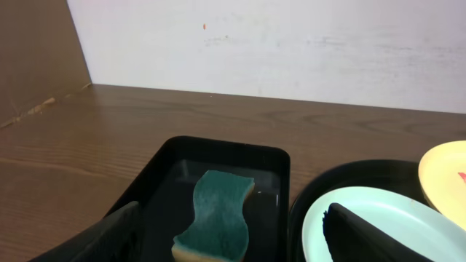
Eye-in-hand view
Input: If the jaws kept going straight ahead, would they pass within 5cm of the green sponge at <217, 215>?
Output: no
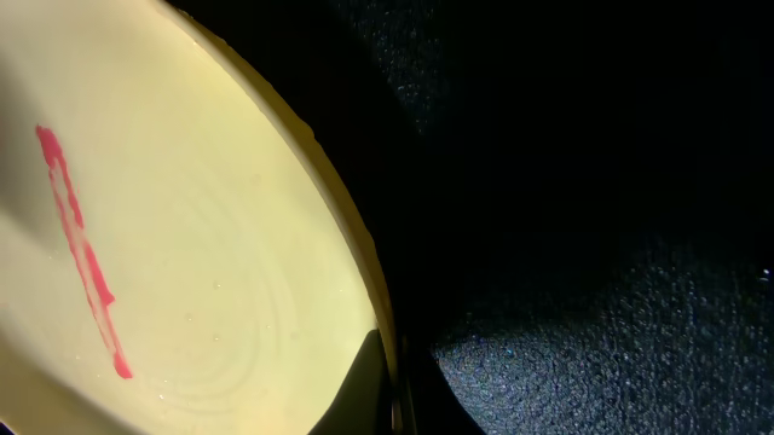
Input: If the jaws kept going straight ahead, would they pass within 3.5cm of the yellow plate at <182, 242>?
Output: no
